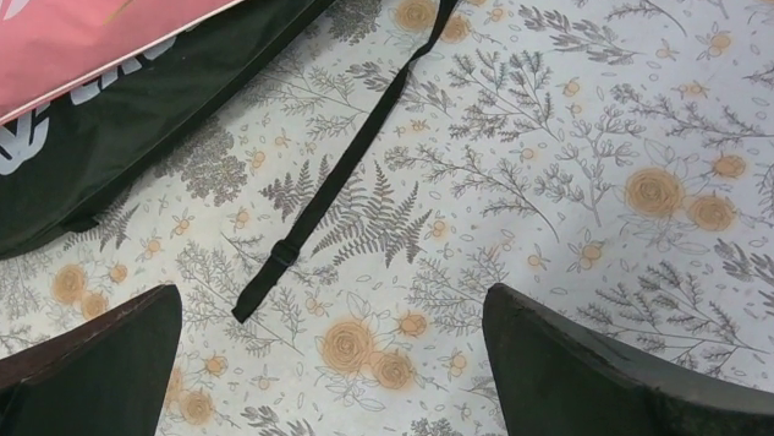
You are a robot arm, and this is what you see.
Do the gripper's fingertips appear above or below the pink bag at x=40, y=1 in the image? below
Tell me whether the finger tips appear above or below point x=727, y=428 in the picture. above
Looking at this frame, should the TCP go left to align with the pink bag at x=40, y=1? yes
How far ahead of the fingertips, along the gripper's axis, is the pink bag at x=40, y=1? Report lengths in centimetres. about 32.3cm
